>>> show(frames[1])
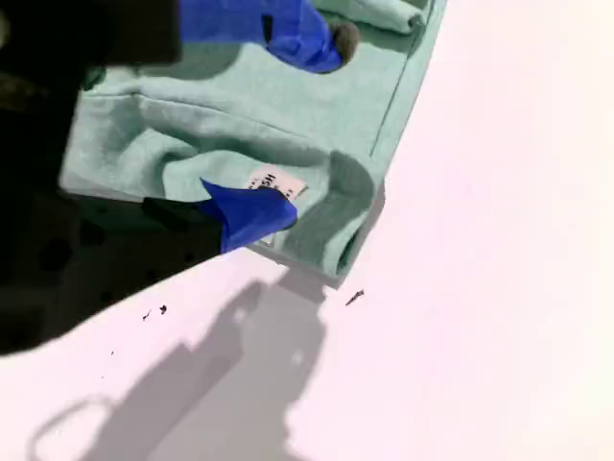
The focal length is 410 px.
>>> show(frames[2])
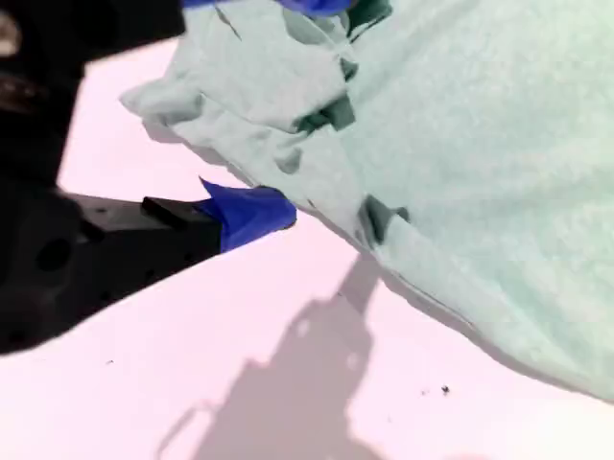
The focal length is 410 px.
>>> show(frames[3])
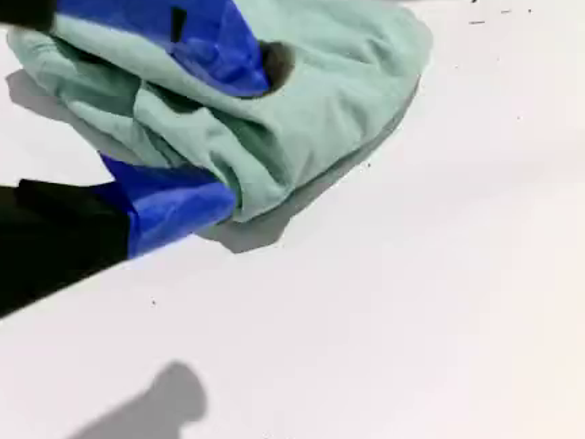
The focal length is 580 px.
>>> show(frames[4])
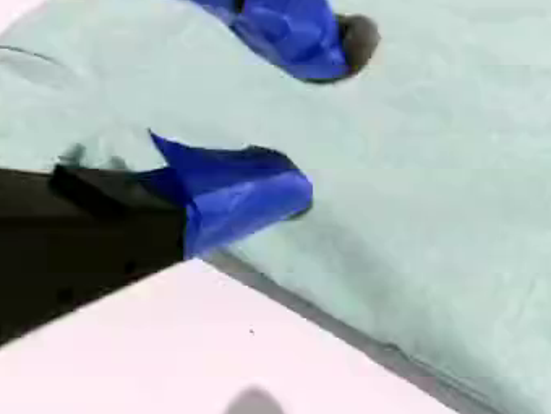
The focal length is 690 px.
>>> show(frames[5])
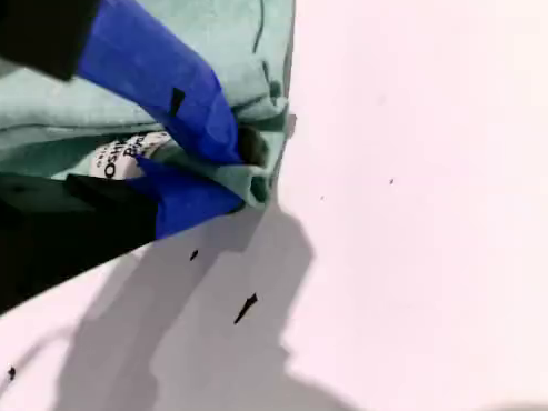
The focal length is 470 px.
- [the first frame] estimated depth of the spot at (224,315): 6 inches
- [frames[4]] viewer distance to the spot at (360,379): 6 inches
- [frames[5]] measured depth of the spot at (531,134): 3 inches
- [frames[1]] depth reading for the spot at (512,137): 6 inches
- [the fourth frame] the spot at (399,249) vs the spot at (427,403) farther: the spot at (399,249)
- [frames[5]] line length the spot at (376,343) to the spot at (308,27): 3 inches
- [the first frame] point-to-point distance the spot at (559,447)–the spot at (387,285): 3 inches
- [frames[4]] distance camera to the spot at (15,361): 7 inches
